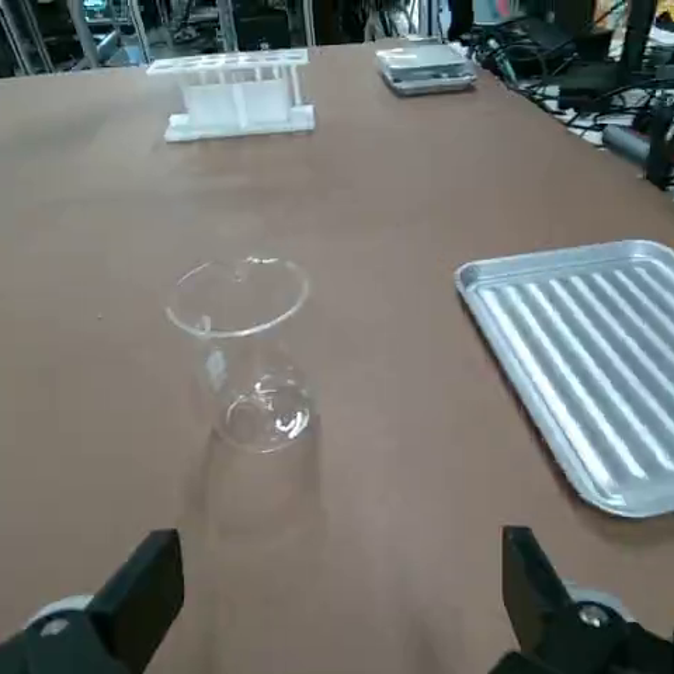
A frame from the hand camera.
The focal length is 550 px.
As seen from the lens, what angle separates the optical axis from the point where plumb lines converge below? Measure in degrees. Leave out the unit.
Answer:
52
